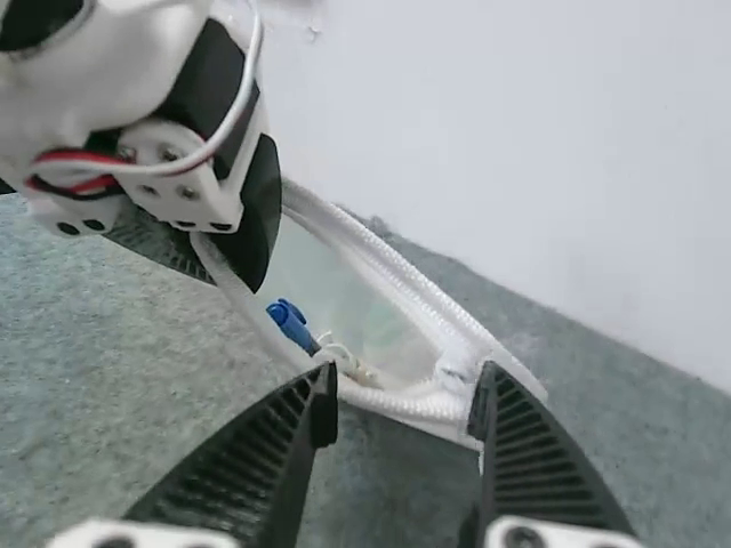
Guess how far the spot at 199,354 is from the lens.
roughly 32.6 cm
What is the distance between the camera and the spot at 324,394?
roughly 11.9 cm
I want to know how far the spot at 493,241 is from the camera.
roughly 46.9 cm
